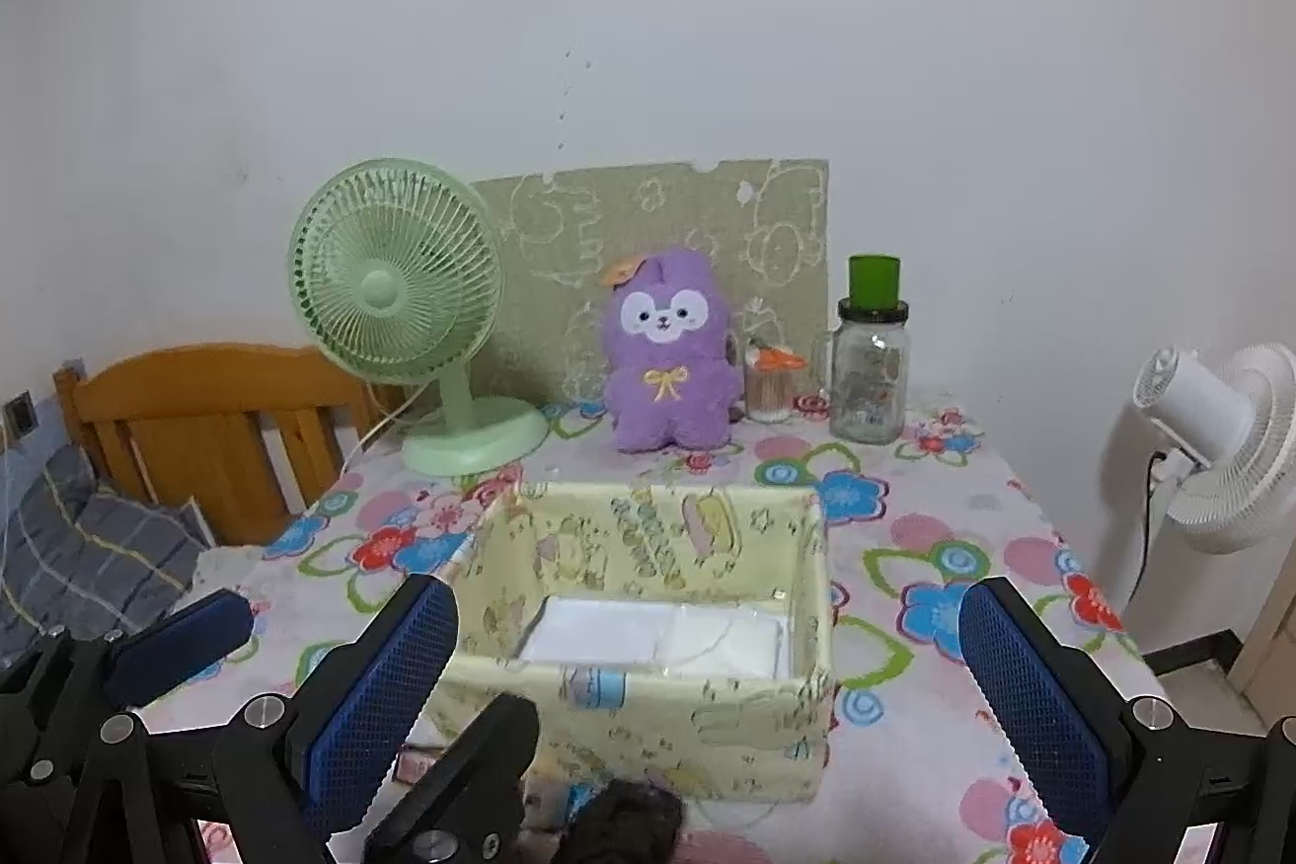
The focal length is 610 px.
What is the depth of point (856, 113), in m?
0.612
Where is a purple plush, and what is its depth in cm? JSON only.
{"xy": [675, 384], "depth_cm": 59.9}
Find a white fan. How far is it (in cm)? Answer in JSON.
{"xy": [1218, 473], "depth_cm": 54.7}
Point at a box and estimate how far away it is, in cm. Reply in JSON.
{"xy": [720, 741], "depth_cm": 23.0}
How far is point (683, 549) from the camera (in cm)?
36.7
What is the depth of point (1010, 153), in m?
0.617
